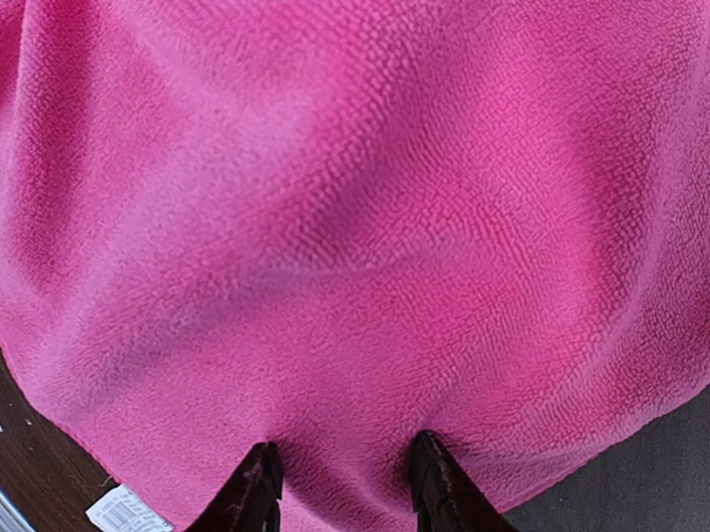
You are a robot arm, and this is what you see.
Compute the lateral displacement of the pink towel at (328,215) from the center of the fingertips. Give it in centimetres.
0.4 cm to the left, roughly.
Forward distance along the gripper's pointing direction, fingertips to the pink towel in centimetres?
Roughly 0.7 cm.
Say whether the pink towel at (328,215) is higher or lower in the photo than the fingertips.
The pink towel at (328,215) is higher in the photo.
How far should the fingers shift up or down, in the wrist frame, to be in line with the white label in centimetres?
5.4 cm down.
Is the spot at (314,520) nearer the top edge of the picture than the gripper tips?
No.
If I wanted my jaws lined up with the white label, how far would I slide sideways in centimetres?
Should be 8.9 cm to the left.
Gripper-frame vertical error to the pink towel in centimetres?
Target offset 6.3 cm up.
